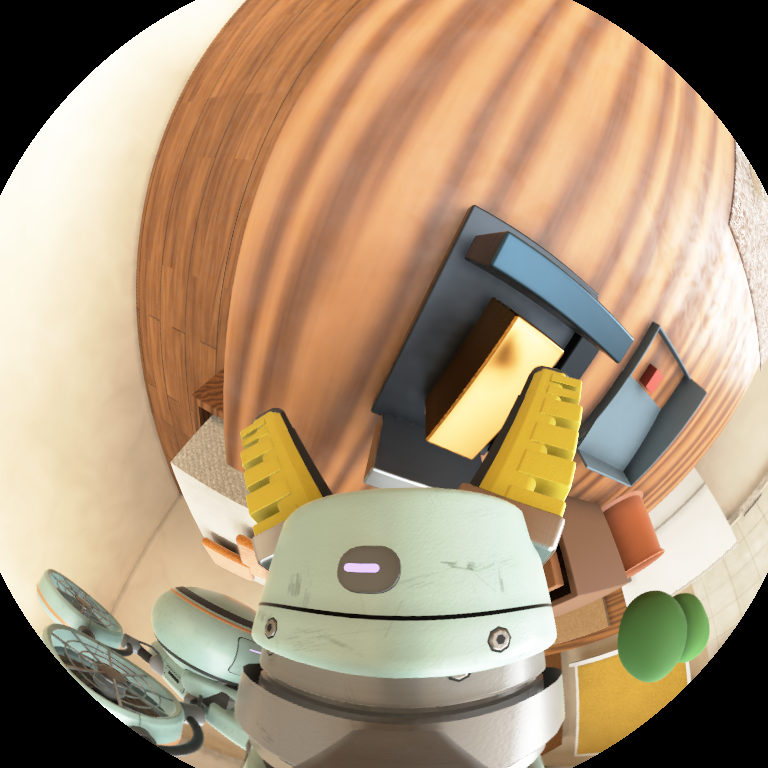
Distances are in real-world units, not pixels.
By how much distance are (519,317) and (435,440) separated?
3.61 inches

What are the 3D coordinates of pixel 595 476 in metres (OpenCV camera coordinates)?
(0.297, 0.130, 0.260)

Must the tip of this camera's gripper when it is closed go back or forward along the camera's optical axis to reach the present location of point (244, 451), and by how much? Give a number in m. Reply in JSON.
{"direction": "back", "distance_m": 0.027}

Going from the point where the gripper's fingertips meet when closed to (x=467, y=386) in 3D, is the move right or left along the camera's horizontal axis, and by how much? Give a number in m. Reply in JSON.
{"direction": "right", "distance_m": 0.037}

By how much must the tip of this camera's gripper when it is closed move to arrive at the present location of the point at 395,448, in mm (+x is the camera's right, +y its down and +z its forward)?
(-2, 33, 69)

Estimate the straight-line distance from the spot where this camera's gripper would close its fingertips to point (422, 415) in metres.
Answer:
0.10

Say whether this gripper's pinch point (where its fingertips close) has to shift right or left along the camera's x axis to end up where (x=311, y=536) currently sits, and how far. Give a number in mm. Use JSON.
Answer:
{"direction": "left", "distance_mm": 23}

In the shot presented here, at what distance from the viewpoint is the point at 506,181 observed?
12.9 cm

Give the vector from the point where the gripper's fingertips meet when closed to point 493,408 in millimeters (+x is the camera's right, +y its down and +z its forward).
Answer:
(55, 0, 28)

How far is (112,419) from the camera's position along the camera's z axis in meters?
1.04

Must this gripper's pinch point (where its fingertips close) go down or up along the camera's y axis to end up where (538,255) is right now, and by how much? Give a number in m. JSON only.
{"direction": "up", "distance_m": 0.070}

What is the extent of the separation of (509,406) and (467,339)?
0.06 meters

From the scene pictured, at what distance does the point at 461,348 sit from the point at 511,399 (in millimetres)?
53

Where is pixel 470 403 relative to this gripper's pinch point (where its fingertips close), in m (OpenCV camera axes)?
(0.040, -0.003, 0.028)

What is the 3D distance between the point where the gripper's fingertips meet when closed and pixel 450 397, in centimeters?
5.0

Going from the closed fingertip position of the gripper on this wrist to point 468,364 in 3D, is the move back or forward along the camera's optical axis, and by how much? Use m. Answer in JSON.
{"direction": "forward", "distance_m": 0.035}

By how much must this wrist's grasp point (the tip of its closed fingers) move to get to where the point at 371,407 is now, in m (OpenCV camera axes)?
(-0.021, 0.006, 0.105)

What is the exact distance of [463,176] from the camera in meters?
0.13

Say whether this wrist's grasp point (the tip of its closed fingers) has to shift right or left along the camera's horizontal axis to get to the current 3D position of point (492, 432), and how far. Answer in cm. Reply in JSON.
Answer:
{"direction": "right", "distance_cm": 5.9}

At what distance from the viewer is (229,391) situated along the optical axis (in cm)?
25.4
